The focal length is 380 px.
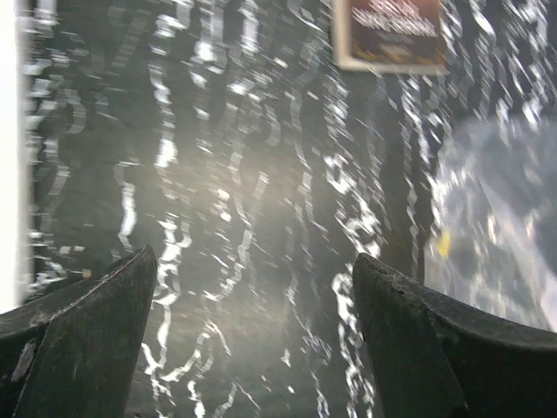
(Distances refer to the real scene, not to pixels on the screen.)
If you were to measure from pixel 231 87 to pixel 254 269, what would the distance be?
18.7 centimetres

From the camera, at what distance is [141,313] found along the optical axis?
0.430ft

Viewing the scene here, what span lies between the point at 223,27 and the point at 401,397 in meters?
0.38

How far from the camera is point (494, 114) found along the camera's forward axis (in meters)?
0.50

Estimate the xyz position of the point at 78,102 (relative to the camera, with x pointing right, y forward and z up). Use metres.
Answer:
(-0.183, 0.335, 0.097)

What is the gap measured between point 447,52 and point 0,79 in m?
0.47

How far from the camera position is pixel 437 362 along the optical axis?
7.9cm

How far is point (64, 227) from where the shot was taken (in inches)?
12.97

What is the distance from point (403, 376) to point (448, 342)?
0.094ft

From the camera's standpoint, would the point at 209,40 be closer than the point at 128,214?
No

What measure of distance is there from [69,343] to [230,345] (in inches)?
12.48

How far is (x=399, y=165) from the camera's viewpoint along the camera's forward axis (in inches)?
17.77

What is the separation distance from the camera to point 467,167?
18.90 inches

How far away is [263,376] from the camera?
1.280 feet

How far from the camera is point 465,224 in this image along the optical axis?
0.47 metres

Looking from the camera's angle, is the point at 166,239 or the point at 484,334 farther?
the point at 166,239

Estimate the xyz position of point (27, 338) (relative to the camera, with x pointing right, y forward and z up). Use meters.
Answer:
(-0.047, 0.067, -0.024)

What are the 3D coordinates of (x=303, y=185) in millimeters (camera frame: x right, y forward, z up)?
(26, 409, 25)

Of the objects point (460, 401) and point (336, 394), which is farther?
point (336, 394)

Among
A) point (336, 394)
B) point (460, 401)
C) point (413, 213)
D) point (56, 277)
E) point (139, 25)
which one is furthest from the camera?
point (413, 213)

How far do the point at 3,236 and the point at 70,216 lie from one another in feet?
0.47

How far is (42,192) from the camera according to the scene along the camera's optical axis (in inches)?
12.75

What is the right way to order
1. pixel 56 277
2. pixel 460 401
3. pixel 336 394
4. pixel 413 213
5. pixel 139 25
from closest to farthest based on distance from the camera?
pixel 460 401, pixel 56 277, pixel 139 25, pixel 336 394, pixel 413 213
